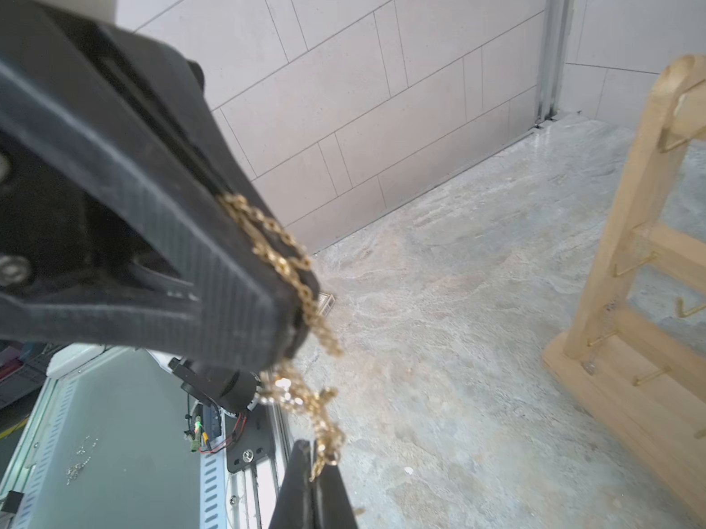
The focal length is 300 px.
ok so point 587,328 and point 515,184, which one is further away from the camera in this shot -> point 515,184
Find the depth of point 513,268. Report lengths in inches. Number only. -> 19.3
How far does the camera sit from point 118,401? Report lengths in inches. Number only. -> 21.3
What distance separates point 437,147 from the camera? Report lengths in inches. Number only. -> 28.5
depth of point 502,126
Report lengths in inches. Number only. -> 29.6
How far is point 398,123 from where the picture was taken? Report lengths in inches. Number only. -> 26.1
